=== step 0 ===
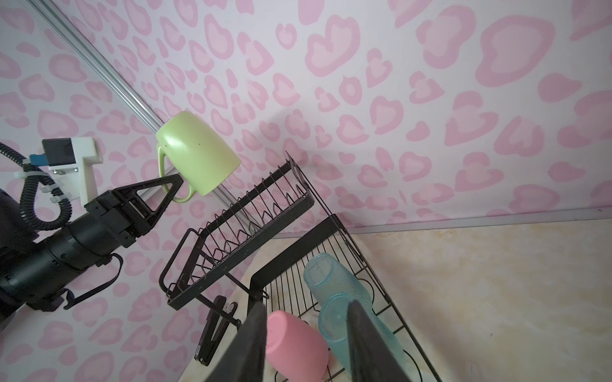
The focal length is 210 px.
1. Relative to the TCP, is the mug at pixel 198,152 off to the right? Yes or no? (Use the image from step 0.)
no
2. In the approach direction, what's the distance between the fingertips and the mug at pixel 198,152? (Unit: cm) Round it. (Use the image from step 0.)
23 centimeters
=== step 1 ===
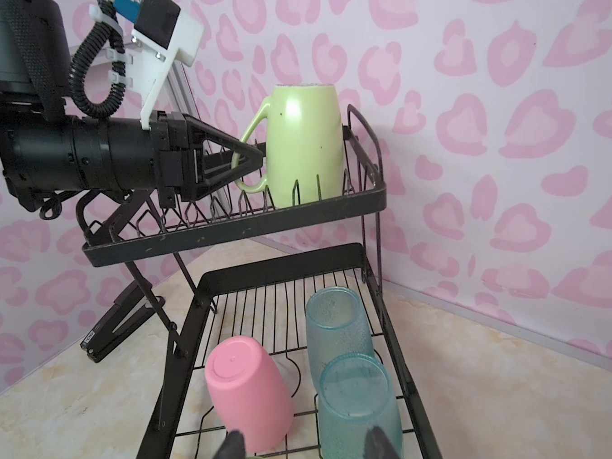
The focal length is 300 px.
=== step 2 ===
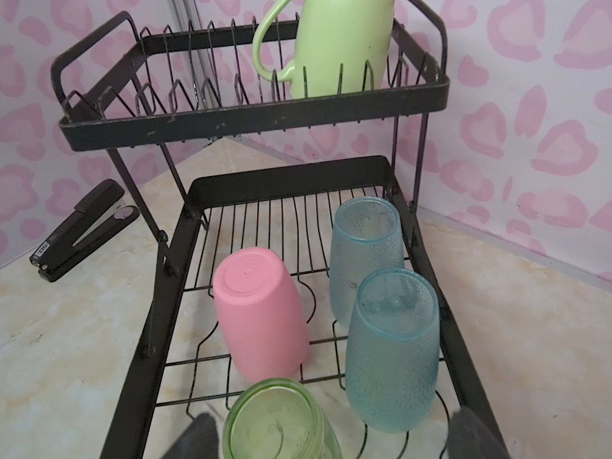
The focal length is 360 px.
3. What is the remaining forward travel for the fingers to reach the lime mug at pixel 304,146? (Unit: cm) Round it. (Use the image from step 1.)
23 centimeters
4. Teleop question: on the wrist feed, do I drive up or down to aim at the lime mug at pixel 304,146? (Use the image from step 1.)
up
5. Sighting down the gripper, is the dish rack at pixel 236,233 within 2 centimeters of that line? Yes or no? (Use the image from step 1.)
no
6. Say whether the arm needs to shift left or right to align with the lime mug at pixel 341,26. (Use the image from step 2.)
right
